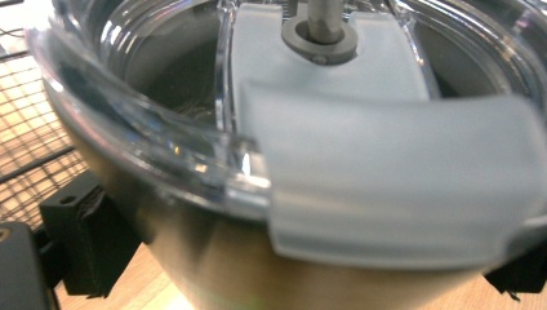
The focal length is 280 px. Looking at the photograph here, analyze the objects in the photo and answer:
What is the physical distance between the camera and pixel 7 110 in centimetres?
29.5

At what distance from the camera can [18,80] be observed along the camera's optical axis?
0.324m

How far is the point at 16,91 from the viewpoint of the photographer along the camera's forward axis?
315 millimetres

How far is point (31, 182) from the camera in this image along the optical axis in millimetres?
239

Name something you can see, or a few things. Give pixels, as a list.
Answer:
- frosted slider (387, 187)
- tumbler (194, 257)

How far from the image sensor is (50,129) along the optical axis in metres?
0.283

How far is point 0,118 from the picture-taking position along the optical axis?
287 mm

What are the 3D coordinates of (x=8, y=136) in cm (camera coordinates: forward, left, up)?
(27.2, 26.0, 1.9)

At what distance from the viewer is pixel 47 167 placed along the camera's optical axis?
9.86 inches

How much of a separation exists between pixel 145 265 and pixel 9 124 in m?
0.223

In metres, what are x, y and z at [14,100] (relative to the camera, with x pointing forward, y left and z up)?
(0.306, 0.285, 0.061)

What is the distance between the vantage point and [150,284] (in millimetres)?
194
